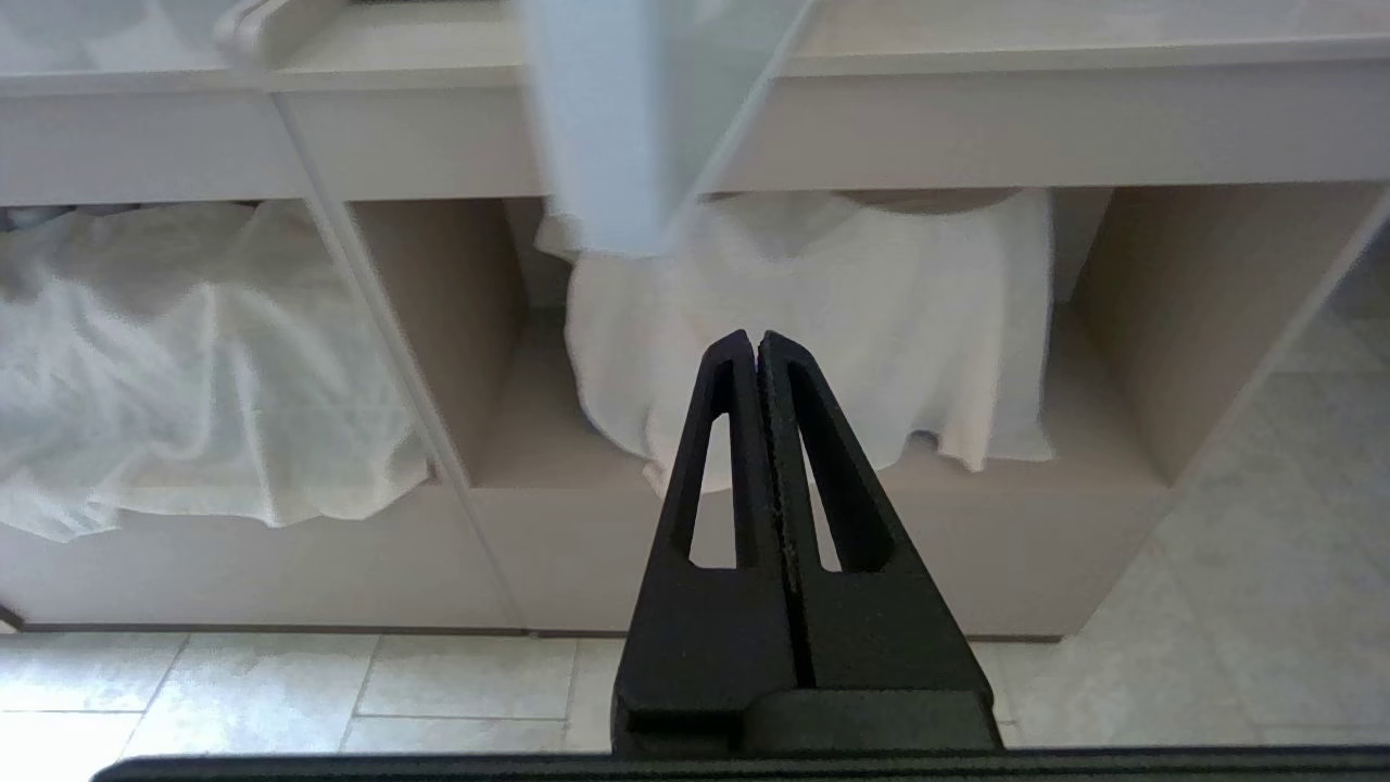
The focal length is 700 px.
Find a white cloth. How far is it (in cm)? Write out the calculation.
Position in the image: (909, 294)
Edges: (570, 352), (1048, 319)
Span in the image = √((1048 − 570)² + (352 − 319)²) = 479 px
Real span ≈ 53.4 cm
Depth = focal length × real span / span in the image = 700 × 53.4 / 479 = 78.0 cm
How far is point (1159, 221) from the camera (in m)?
0.828
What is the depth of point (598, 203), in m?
0.262
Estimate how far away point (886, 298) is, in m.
0.718
